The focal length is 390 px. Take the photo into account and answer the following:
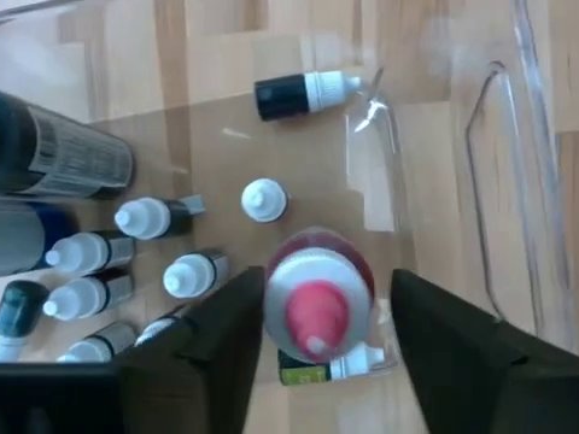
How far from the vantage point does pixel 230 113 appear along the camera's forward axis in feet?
0.664

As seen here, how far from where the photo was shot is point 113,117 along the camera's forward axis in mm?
209

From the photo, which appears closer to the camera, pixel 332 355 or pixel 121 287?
pixel 332 355

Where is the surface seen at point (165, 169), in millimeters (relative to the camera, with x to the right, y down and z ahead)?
(-64, -25, 206)

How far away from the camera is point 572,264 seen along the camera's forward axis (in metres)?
0.183

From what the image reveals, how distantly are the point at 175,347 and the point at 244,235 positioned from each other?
5.47 inches

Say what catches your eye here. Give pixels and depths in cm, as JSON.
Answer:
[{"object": "red-capped bottle", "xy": [319, 295], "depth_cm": 9.3}]

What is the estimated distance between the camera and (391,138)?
19.3 cm

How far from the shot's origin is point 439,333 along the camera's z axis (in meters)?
0.076

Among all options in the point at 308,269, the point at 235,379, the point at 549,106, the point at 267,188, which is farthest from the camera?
the point at 549,106

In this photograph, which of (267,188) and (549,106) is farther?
(549,106)

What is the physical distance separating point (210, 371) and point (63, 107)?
20.7 centimetres

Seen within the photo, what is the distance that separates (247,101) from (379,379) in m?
0.155

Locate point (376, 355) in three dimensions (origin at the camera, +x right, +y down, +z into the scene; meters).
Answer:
(0.041, 0.064, 0.179)

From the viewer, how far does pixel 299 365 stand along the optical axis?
177 millimetres

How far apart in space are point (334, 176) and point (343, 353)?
11.4 cm

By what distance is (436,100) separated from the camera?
0.191 m

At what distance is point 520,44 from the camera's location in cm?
18.6
